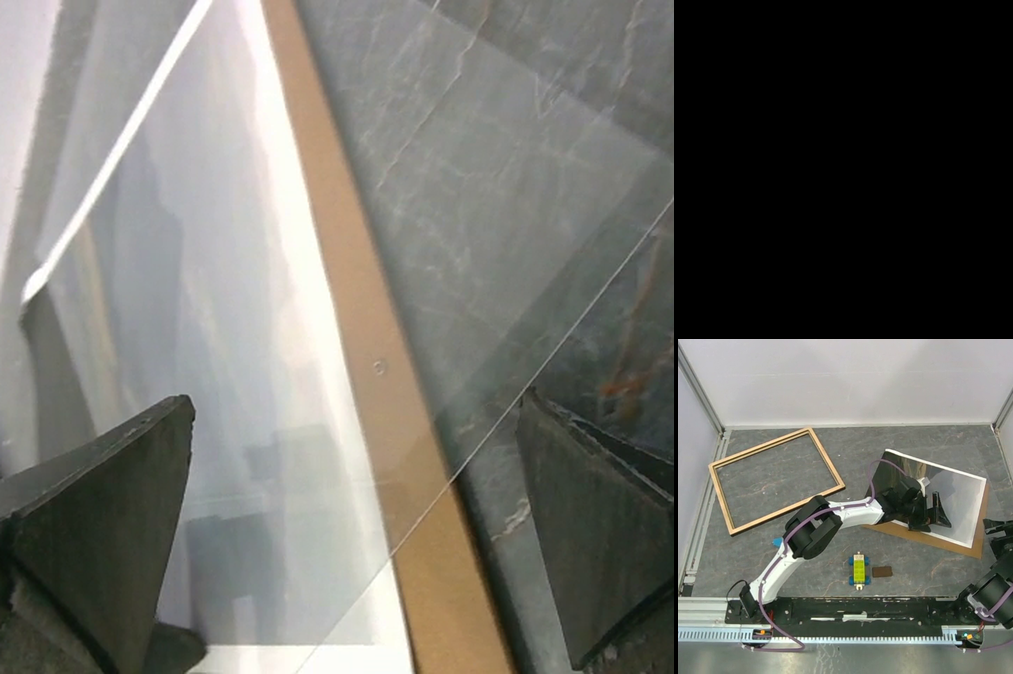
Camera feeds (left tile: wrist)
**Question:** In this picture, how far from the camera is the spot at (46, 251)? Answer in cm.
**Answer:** 51.7 centimeters.

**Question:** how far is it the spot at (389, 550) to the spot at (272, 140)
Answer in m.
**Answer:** 0.158 meters.

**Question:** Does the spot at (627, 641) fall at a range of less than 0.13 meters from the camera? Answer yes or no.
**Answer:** Yes.

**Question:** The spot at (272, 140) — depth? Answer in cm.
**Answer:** 24.0 centimeters.

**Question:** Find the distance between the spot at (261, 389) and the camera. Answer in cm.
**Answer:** 24.4 centimeters.

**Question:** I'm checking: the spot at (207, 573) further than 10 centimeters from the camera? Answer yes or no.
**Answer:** Yes.

